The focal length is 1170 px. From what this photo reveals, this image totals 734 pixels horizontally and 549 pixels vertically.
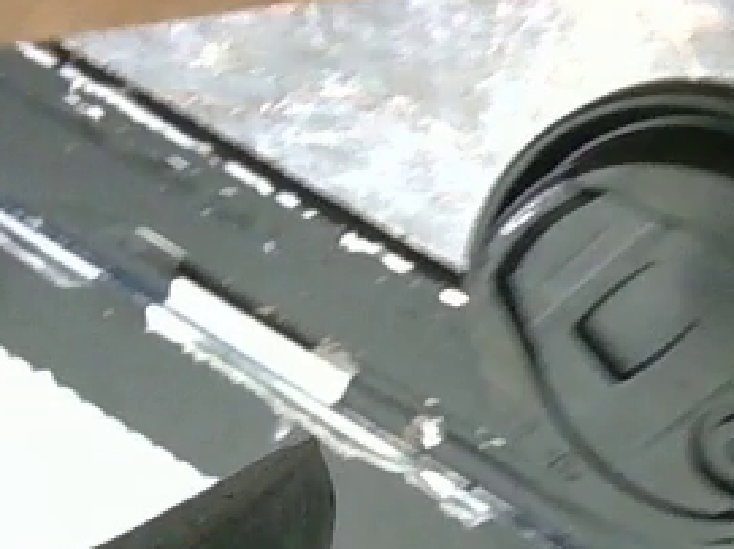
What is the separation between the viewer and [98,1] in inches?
5.86

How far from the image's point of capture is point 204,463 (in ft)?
1.42

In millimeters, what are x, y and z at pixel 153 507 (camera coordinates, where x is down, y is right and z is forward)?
(85, -74, 454)

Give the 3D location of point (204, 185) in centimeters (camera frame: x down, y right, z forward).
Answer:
(-2.8, -4.8, 40.1)

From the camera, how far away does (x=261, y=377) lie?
0.41 metres

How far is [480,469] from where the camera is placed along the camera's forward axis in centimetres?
37.3

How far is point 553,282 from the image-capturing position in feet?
0.66

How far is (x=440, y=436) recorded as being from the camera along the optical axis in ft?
1.24

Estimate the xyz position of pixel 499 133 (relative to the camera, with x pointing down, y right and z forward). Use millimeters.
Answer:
(-40, 39, 338)

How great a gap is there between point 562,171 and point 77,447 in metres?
0.31

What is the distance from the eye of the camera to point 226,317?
0.41m

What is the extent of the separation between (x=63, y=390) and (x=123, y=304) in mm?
50

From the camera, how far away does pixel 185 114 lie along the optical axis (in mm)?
398

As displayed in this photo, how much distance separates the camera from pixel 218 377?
16.44 inches

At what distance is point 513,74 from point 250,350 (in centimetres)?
13.7

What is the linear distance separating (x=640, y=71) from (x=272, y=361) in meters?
0.16
